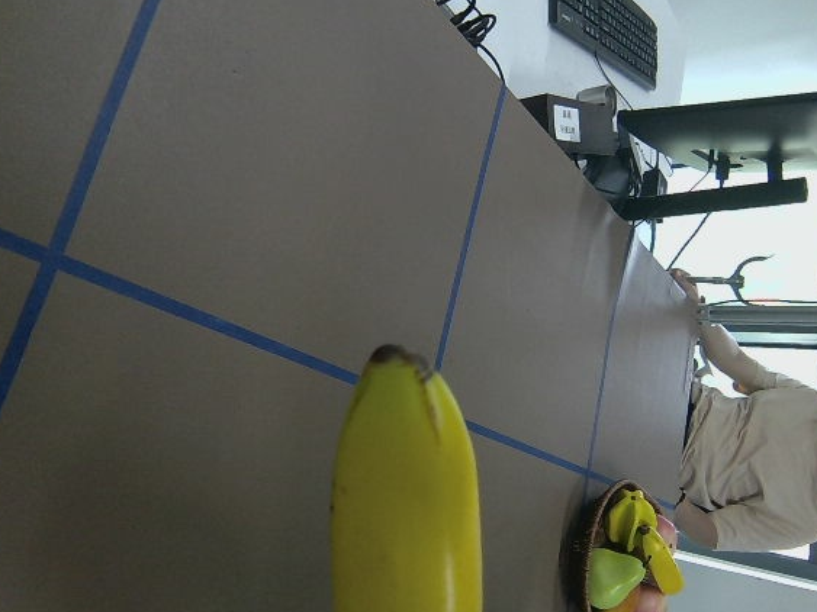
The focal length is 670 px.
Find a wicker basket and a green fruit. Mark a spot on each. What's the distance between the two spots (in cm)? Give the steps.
Wicker basket: pixel (585, 537), depth ≈ 92.6 cm
Green fruit: pixel (617, 572), depth ≈ 90.4 cm
Offset across the image ≈ 5.4 cm
Depth offset = 92.6 - 90.4 = 2.2 cm
Distance = sqrt(offset across the image^2 + depth offset^2) = sqrt(5.4^2 + 2.2^2) = 5.8 cm
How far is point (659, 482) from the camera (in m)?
1.211
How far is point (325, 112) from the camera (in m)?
0.586
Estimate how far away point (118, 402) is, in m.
0.446
